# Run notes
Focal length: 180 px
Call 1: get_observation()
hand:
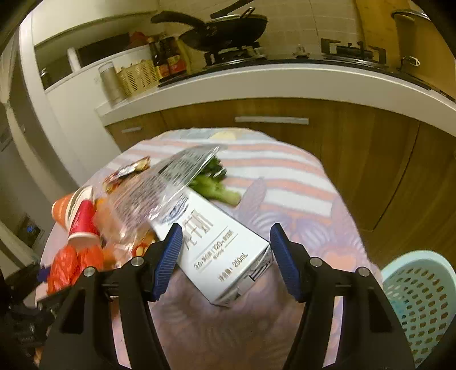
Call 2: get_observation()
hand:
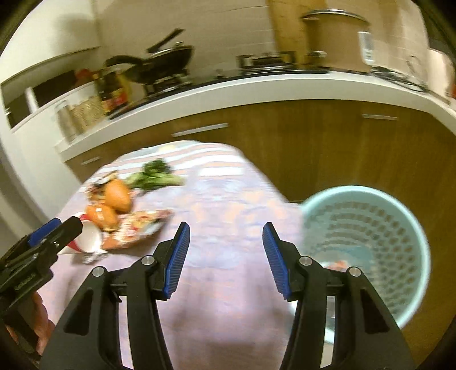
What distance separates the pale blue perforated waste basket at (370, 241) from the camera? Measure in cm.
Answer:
27.6 cm
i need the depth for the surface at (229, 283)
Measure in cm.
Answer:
15.5 cm
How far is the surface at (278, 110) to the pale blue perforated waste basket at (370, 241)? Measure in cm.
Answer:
37.1 cm
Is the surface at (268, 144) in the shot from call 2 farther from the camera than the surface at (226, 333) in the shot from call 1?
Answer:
yes
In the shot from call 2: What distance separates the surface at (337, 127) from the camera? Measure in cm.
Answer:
37.2 cm
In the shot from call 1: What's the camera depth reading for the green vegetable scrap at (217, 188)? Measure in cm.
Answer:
19.8 cm
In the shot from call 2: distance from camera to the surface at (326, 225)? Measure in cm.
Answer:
31.2 cm
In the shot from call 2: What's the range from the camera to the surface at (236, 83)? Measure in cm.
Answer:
34.8 cm
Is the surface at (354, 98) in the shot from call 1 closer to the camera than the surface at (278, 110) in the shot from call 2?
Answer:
yes
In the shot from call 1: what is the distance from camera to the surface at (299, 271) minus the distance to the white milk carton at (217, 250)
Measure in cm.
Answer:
-4.2 cm
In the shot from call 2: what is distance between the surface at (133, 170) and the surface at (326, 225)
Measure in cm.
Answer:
43.8 cm
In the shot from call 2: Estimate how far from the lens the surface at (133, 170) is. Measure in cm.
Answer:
36.7 cm
